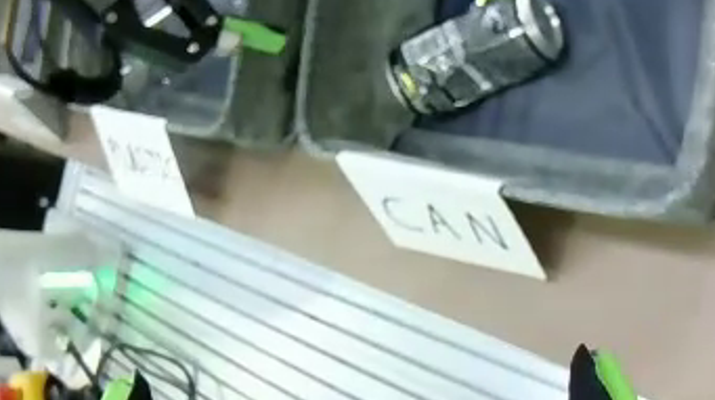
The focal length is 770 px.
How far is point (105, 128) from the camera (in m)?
0.713
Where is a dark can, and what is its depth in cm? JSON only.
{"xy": [506, 38], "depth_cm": 47.0}
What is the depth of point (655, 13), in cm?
44.9
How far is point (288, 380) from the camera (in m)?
0.821
